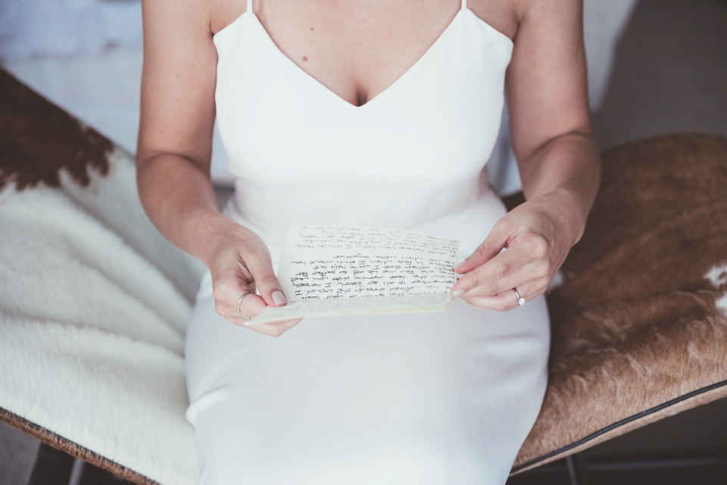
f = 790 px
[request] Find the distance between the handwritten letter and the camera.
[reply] I'd say 0.734 m.
